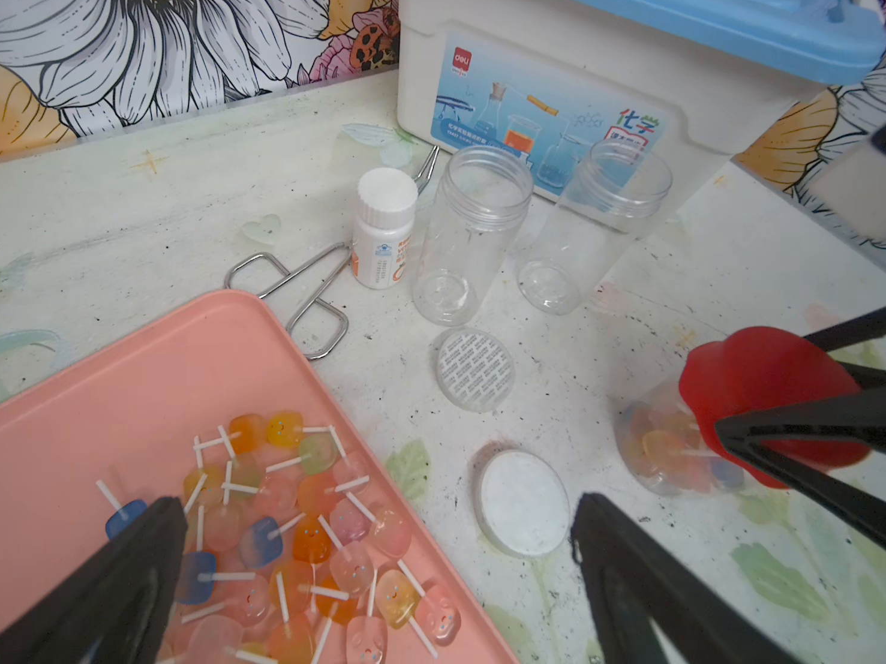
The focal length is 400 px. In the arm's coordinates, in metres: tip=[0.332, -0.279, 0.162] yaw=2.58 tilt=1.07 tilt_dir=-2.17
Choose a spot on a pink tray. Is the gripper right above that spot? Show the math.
Pink tray: at (8, 473)
Where the gripper would land: (361, 559)
Offset right in the image ≈ -0.204 m
Offset up in the image ≈ 0.038 m
Image right, in the arm's axes = (cos(yaw), sin(yaw)) = (cos(2.58), sin(2.58)) = (-0.846, 0.533)
Image up, in the arm's axes = (-sin(yaw), cos(yaw)) = (-0.533, -0.846)
Move = offset right · image right + offset up · image up = -0.204 · (-0.846, 0.533) + 0.038 · (-0.533, -0.846) = (0.152, -0.141) m
New position = tip + move = (0.332, -0.279) + (0.152, -0.141) = (0.484, -0.420) m
Distance to move = √(0.152² + (-0.141)²) = 0.207 m
Lined up (within 0.02 m)? 0.207 ≥ 0.02, so no
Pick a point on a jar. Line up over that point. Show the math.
Jar: at (640, 477)
Where the gripper would land: (361, 559)
Offset right in the image ≈ 0.177 m
Offset up in the image ≈ 0.043 m
Image right, in the arm's axes = (cos(yaw), sin(yaw)) = (cos(2.58), sin(2.58)) = (-0.846, 0.533)
Image up, in the arm's axes = (-sin(yaw), cos(yaw)) = (-0.533, -0.846)
Move = offset right · image right + offset up · image up = 0.177 · (-0.846, 0.533) + 0.043 · (-0.533, -0.846) = (-0.173, 0.058) m
New position = tip + move = (0.332, -0.279) + (-0.173, 0.058) = (0.159, -0.221) m
Distance to move = √((-0.173)² + 0.058²) = 0.182 m
Lined up already (within 0.02 m)? 0.182 ≥ 0.02, so no
